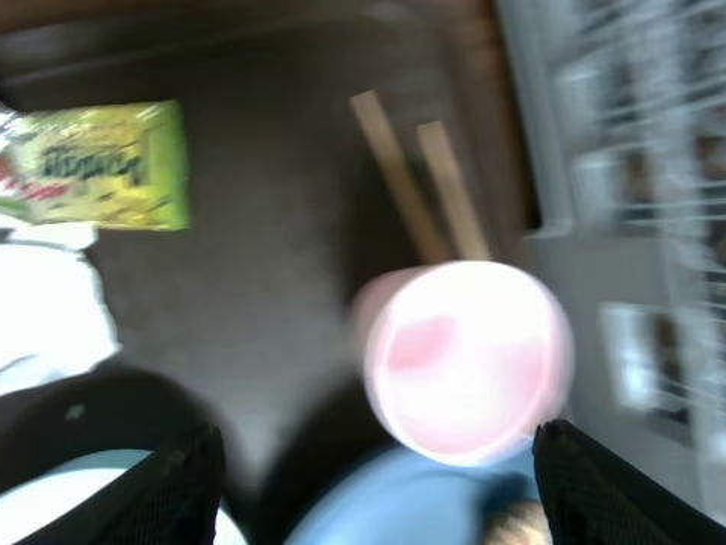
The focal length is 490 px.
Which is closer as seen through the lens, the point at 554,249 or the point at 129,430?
the point at 129,430

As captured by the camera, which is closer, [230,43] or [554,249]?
[230,43]

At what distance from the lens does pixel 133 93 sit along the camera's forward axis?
22.4 centimetres

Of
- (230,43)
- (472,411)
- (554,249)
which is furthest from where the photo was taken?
(554,249)

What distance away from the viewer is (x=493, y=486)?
28.0 cm

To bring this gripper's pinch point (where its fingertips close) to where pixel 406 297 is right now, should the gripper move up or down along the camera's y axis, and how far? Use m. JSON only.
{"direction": "up", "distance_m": 0.025}

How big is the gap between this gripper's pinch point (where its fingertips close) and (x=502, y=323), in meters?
0.122

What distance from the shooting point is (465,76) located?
25.8 cm

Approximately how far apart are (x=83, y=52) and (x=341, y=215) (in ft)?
0.440

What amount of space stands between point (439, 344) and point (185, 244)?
0.422ft

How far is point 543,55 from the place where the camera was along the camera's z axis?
0.225 metres

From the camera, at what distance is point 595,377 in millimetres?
251

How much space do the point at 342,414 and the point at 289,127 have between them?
0.483 feet

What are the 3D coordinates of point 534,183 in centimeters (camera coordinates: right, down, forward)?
(9.5, -4.9, 26.6)

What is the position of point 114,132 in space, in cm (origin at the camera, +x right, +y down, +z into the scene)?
(-10.8, -6.1, 21.8)

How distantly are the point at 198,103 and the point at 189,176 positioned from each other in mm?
34

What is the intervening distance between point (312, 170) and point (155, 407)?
13.6 centimetres

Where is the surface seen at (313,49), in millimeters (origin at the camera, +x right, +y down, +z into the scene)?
(-24, -109, 240)

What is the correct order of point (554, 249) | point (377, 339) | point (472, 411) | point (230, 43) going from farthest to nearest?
point (554, 249) → point (230, 43) → point (472, 411) → point (377, 339)

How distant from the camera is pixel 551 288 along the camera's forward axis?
0.868 feet

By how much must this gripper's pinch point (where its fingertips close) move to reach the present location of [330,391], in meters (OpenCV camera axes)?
(-0.019, 0.028, 0.160)

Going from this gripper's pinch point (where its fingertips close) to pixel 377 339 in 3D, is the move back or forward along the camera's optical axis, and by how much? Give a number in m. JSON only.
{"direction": "forward", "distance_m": 0.078}

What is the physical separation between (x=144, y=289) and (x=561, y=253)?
8.09 inches

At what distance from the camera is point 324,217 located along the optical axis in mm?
248

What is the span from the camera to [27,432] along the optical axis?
22.3cm

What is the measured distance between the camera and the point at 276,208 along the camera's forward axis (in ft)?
0.794

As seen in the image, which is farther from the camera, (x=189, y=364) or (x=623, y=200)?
(x=189, y=364)
